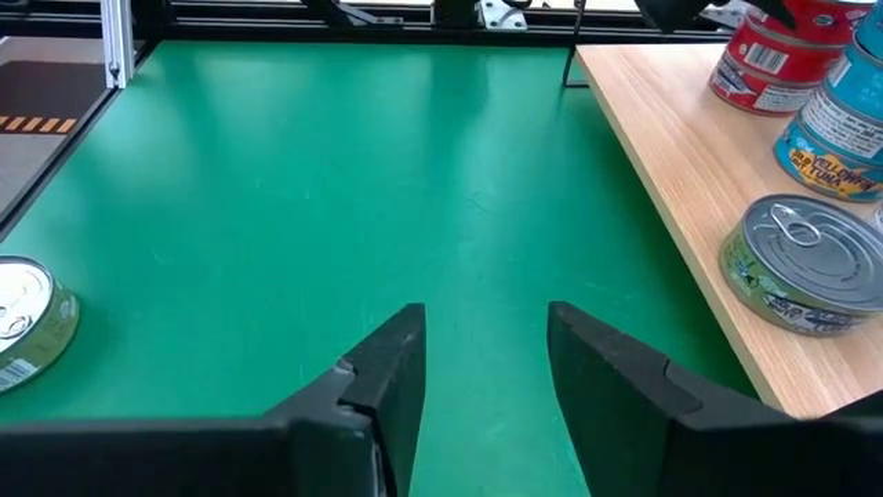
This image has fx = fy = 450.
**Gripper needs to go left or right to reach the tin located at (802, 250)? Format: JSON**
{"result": "right"}

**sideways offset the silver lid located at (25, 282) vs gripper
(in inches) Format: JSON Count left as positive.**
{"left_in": 10.7}

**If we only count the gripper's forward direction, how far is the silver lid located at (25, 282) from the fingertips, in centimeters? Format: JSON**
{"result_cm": 15.8}

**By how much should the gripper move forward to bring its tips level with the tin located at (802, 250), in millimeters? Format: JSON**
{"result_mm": 145}

